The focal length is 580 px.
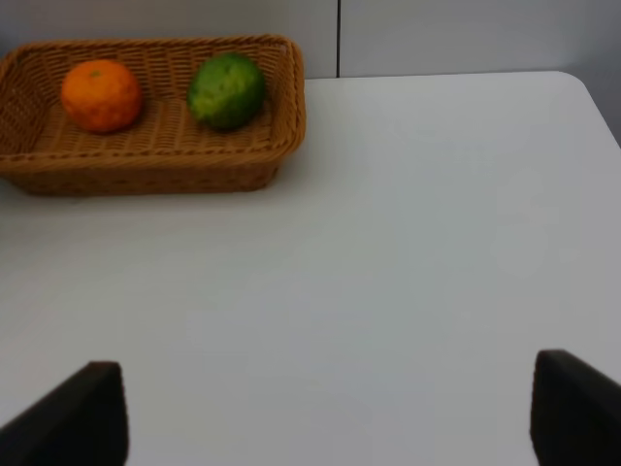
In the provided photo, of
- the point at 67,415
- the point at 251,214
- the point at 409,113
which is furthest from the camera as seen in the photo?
the point at 409,113

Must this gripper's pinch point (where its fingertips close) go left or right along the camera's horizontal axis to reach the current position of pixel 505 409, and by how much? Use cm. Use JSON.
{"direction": "right", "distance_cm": 12.8}

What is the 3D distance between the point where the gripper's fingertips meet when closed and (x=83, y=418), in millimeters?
48

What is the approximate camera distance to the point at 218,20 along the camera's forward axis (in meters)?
0.632

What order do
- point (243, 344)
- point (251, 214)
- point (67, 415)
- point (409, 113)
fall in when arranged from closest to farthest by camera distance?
point (67, 415)
point (243, 344)
point (251, 214)
point (409, 113)

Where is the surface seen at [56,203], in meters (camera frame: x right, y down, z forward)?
(-0.234, -0.031, 0.547)

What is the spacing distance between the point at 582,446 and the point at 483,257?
401 mm

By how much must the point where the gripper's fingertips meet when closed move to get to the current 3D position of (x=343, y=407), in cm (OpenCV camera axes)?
(1.9, 8.5, 28.0)

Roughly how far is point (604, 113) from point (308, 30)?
1.287 ft

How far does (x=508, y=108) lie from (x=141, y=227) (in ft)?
1.348

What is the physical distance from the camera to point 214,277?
48.2 cm

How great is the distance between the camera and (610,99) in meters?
0.731

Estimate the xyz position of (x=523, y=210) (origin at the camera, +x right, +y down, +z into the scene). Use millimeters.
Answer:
(195, -24, 533)

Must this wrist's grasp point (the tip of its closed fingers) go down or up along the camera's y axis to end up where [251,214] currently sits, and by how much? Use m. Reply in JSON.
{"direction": "up", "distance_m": 0.052}

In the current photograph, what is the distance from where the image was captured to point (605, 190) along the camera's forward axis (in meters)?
0.550

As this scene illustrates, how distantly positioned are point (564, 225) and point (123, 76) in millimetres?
436

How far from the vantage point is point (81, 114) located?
0.565m

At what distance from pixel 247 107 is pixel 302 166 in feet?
0.258

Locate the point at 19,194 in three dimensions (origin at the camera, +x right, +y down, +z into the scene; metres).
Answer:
(-0.271, -0.040, 0.555)

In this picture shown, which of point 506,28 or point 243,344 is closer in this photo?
point 243,344

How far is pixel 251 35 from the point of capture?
2.056 feet

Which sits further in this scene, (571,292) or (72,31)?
(72,31)

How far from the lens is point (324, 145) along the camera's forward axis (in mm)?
605

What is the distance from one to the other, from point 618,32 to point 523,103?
13.9 cm

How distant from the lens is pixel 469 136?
0.612 m

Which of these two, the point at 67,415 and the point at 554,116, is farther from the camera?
the point at 554,116

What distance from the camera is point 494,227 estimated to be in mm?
518
